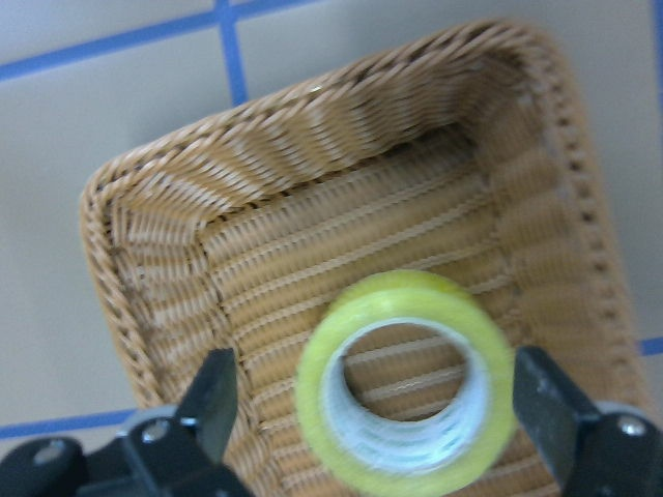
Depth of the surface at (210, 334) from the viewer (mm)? 285 mm
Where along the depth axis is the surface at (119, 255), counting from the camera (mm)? 239 mm
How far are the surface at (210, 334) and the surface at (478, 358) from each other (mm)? 151 mm
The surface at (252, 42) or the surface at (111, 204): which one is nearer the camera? The surface at (111, 204)
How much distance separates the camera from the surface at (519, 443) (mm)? 280 mm
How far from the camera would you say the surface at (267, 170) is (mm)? 256 mm
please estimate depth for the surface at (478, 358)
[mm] 242 mm
